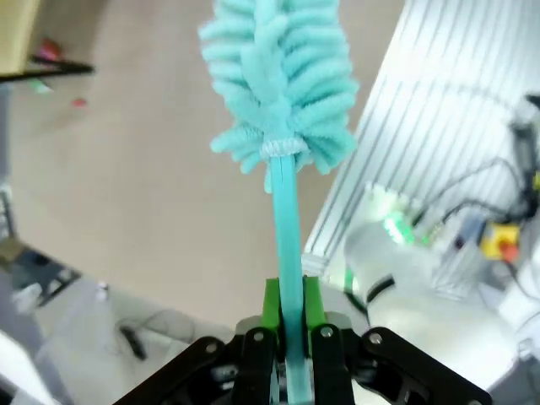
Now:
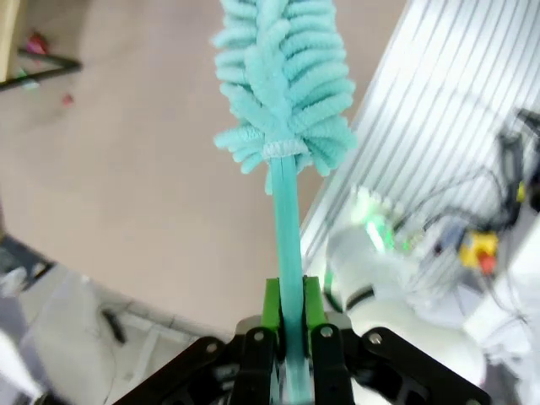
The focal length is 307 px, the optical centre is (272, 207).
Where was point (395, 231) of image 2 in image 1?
[414, 226]
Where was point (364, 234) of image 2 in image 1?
[382, 230]
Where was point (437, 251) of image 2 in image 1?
[458, 246]
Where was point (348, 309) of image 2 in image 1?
[369, 306]
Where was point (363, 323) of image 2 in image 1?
[385, 319]
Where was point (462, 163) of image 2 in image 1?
[476, 154]
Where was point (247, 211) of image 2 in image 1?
[262, 208]
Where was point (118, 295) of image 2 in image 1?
[137, 311]
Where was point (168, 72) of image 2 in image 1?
[178, 72]
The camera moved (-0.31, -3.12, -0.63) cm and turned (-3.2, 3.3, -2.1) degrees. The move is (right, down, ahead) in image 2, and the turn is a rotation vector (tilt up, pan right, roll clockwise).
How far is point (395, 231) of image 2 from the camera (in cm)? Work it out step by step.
Same point in image 1: (414, 226)
Lens distortion: too large to triangulate
Depth by eye ≈ 57.1 cm
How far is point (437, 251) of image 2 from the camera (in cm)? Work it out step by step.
Same point in image 1: (458, 246)
Lens distortion: too large to triangulate
Depth by eye ≈ 64.0 cm
